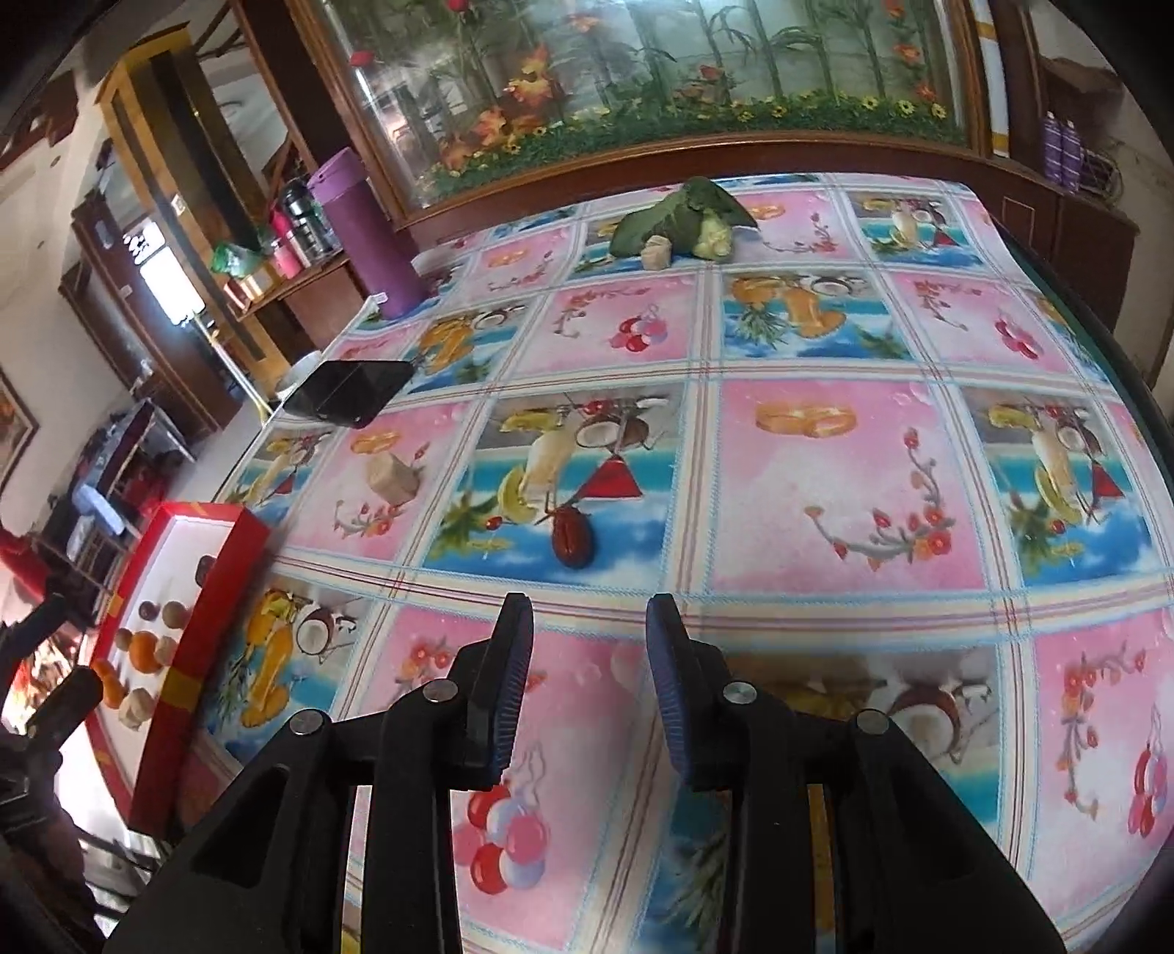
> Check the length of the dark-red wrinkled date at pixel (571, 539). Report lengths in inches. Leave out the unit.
1.2
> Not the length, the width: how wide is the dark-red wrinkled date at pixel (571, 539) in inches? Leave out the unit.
0.8
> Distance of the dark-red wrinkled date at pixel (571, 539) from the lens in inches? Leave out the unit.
7.5
